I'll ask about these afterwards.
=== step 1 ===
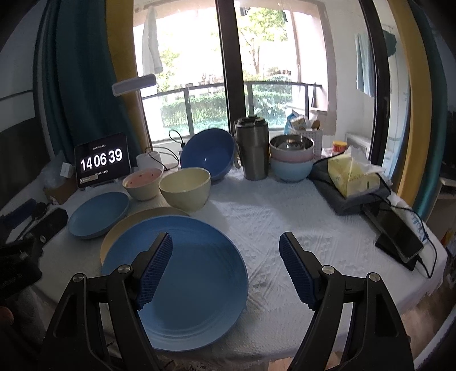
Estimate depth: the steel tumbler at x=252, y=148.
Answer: approx. 44.6 cm
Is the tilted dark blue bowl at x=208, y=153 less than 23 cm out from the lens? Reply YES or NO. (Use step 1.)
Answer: NO
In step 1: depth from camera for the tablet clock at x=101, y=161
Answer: approx. 52.9 cm
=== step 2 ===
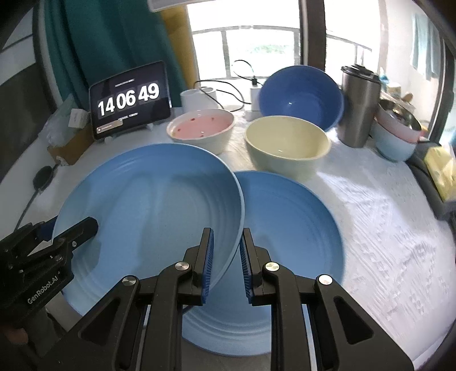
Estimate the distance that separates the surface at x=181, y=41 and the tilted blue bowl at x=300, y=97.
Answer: approx. 32.2 cm
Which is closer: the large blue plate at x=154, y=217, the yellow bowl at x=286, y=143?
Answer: the large blue plate
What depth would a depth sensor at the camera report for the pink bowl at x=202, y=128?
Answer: approx. 34.0 cm
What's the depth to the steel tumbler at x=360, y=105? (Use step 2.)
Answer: approx. 24.2 cm
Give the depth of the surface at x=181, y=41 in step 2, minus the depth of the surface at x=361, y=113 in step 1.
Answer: -144.2 cm
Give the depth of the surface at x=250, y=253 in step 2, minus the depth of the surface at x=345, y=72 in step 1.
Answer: -143.5 cm
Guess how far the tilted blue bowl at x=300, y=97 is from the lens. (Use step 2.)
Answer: approx. 33.1 cm
